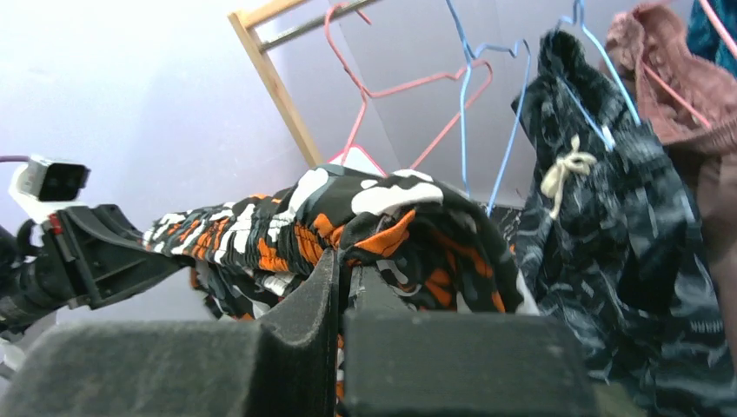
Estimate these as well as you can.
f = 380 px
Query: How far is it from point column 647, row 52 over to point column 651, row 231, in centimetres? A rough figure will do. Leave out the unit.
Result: 26
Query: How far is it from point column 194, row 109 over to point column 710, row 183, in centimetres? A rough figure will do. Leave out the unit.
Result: 82
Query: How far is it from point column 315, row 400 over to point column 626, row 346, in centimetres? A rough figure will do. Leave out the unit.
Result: 54
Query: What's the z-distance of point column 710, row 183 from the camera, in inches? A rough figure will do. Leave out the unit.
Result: 13
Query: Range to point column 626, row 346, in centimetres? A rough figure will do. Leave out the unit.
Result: 47
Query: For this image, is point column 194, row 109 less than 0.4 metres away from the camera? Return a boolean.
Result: false
